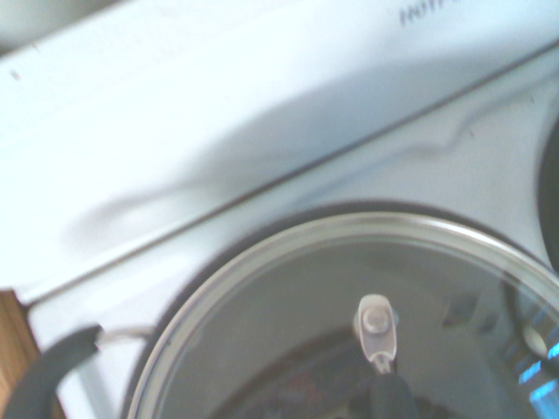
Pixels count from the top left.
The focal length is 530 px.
depth to the spot at (141, 306): 29.8 cm
dist the spot at (403, 15) to the spot at (141, 306): 20.2 cm
farther item, the spot at (7, 113) vs the spot at (535, 72): the spot at (535, 72)
the spot at (447, 127) depth: 32.2 cm
which nearer the spot at (403, 15) vs the spot at (463, 72): the spot at (403, 15)
the spot at (69, 155) depth (from camera): 20.8 cm
distance from the spot at (447, 127) to the spot at (7, 113): 23.8 cm
range the spot at (69, 155) to the spot at (535, 72): 27.3 cm
